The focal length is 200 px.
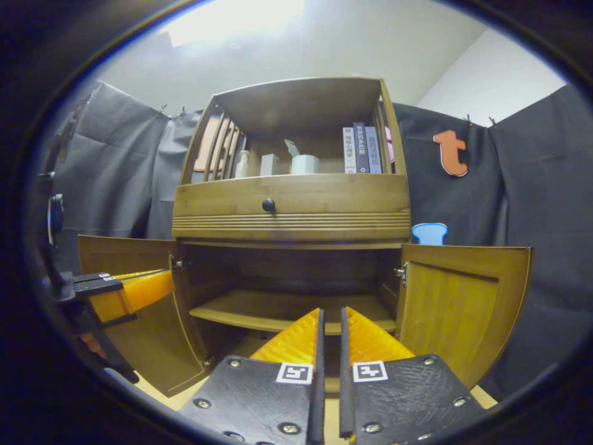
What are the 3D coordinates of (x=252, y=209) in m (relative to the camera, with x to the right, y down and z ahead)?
(-0.086, -0.028, 0.383)

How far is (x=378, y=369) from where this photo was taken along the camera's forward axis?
0.178 ft

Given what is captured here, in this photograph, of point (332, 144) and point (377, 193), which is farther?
point (332, 144)

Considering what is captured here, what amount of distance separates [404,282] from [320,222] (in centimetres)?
20.0

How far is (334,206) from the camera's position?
354mm

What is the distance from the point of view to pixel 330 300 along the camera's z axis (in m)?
0.541

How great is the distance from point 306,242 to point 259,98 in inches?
23.36

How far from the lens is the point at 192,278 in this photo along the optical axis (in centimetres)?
46.2

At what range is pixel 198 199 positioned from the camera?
413 millimetres

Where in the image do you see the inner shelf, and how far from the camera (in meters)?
[280,309], 0.485 meters

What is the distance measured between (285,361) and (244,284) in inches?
26.58

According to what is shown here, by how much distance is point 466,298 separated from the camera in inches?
5.54

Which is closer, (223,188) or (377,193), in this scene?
(377,193)

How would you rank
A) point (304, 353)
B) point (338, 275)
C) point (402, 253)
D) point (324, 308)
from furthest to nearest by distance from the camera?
1. point (338, 275)
2. point (324, 308)
3. point (402, 253)
4. point (304, 353)

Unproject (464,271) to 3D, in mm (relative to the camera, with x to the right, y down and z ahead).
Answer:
(182, 62, 155)

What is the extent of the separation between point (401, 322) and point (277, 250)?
0.484m

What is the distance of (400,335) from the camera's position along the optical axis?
28.7 centimetres

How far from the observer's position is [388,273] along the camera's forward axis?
0.439 metres
